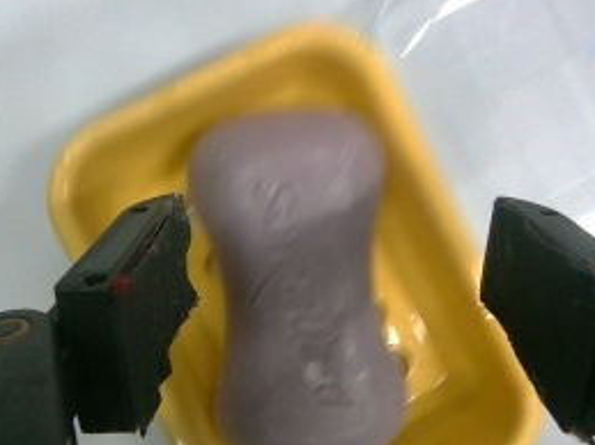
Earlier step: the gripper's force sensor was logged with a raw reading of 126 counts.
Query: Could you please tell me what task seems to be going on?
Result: Picking up or placing an object
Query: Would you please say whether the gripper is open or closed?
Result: The gripper is open.
Query: Looking at this photo, is the surface at (488, 102) farther from the camera than the surface at (258, 157)?
Result: Yes.
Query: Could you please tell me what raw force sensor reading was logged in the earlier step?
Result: 126 counts
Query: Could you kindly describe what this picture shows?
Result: A smooth, greyish-purple object with a narrow middle lies in a yellow container on a pale surface, with dark gripper fingers on either side.
Query: Report the point-to-point distance between the surface at (350, 203) and the yellow tray @ (449, 319). In centimeters, please. Leave out the unit.
Result: 5.7
Query: Which one is more in the foreground, the yellow tray @ (449, 319) or the surface at (267, 338)?
Result: surface at (267, 338)
